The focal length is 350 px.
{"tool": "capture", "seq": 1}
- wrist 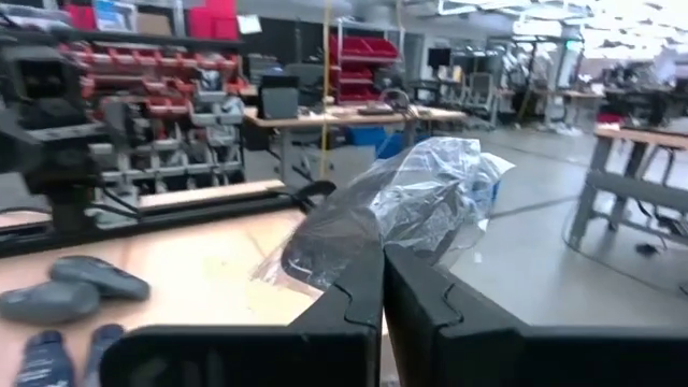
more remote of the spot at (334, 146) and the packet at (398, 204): The spot at (334, 146)
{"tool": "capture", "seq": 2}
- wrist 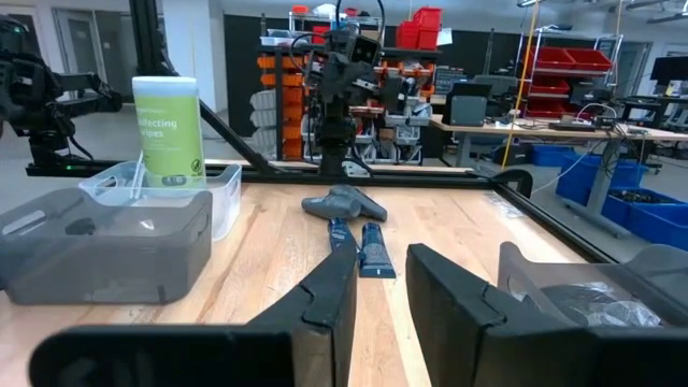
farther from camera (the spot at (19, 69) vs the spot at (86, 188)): The spot at (19, 69)
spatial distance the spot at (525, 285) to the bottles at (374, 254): 0.19 m
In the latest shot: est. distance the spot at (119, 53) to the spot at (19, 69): 4.81 m
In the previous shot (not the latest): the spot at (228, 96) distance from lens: 2.02 m
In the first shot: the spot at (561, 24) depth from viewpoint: 4.84 m
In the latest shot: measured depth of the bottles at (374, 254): 0.45 m
